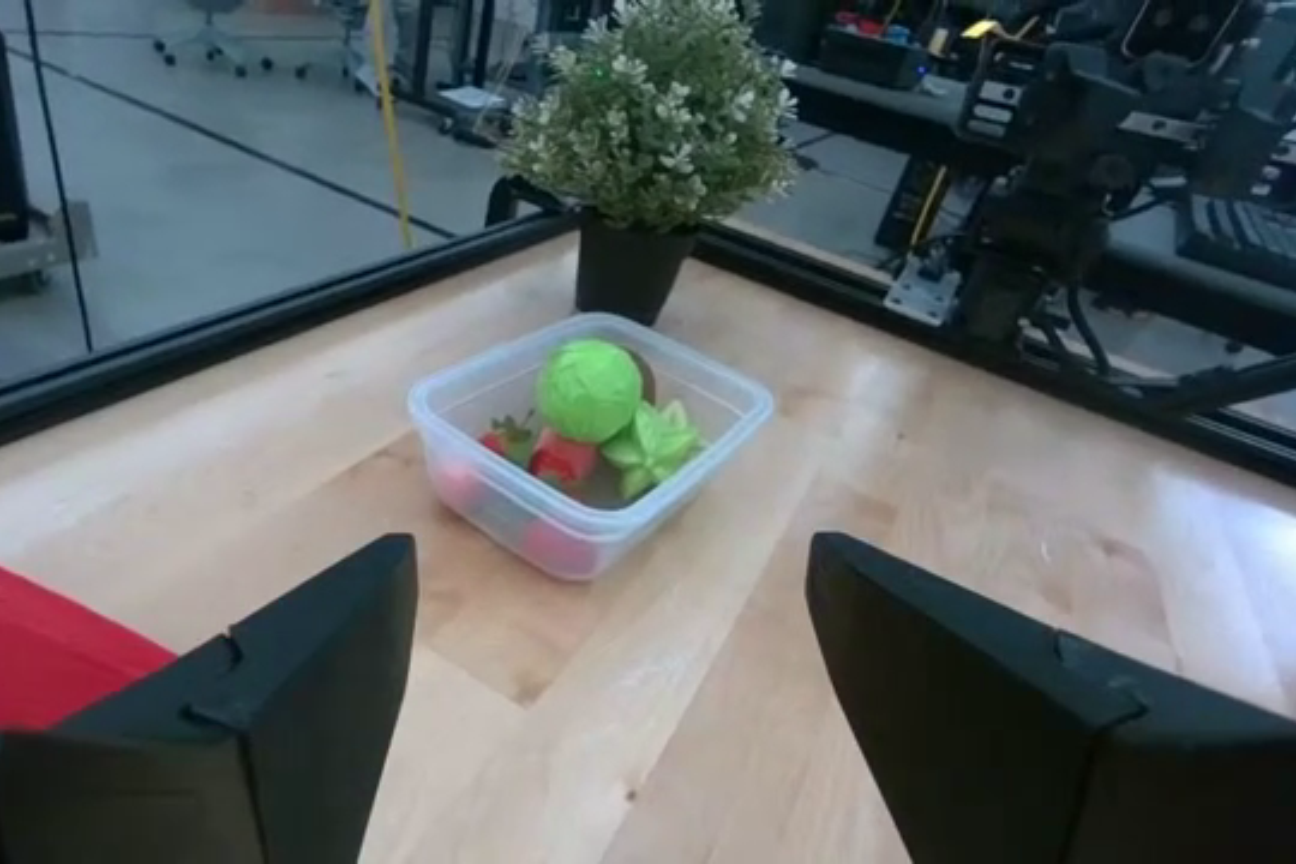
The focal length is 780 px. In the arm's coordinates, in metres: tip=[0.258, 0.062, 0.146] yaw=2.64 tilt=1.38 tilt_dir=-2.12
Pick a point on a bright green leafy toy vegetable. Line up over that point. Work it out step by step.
Bright green leafy toy vegetable: pixel (656, 445)
Where the gripper would land: below the image
Error right in the image ≈ 0.064 m
Error up in the image ≈ 0.225 m
Image right, in the arm's axes = (cos(yaw), sin(yaw)) = (cos(2.64), sin(2.64)) = (-0.877, 0.481)
Image up, in the arm's axes = (-sin(yaw), cos(yaw)) = (-0.481, -0.877)
Move = error right × image right + error up × image up = 0.064 × (-0.877, 0.481) + 0.225 × (-0.481, -0.877) = (-0.164, -0.167) m
Target = tip + move = (0.258, 0.062) + (-0.164, -0.167) = (0.094, -0.105) m
Length of the move = √((-0.164)² + (-0.167)²) = 0.234 m
Already lined up (within 0.02 m)? 0.234 ≥ 0.02, so no
